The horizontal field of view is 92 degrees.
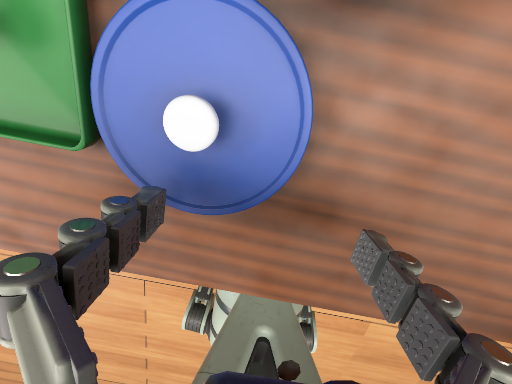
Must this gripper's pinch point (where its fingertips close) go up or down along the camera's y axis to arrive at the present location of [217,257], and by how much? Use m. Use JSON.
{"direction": "down", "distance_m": 0.035}

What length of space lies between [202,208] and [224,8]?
113 millimetres

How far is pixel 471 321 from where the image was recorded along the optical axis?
0.217m

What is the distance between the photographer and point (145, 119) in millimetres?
146

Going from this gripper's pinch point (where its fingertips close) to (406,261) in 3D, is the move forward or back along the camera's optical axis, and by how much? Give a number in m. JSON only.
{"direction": "back", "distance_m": 0.030}

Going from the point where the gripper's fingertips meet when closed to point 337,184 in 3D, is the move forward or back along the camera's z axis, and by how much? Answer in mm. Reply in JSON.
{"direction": "forward", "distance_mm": 24}

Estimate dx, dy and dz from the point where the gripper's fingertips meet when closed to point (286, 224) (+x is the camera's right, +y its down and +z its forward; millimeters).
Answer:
(19, 5, 40)

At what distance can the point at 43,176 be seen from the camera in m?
0.185

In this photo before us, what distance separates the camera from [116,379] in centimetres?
195.9

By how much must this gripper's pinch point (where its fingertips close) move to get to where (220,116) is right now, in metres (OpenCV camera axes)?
(-0.024, -0.063, -0.006)

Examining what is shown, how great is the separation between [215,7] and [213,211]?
11.4 cm

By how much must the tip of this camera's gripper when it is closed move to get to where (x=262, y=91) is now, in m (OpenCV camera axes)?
(0.000, -0.075, -0.013)

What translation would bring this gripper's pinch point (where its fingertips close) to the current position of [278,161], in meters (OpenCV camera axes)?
(0.010, -0.039, 0.003)

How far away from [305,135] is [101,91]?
119 mm

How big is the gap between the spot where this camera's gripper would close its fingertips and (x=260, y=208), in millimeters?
37

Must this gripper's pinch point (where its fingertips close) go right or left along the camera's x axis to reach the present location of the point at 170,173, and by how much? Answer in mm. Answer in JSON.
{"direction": "left", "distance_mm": 59}

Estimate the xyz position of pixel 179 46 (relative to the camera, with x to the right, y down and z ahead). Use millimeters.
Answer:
(-40, -76, 129)

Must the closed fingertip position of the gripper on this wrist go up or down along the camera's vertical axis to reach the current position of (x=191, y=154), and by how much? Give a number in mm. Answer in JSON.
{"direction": "up", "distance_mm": 43}

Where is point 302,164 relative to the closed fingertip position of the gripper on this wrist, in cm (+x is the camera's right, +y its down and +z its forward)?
(2.8, -3.9, 2.0)

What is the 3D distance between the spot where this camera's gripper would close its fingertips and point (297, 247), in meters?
0.062
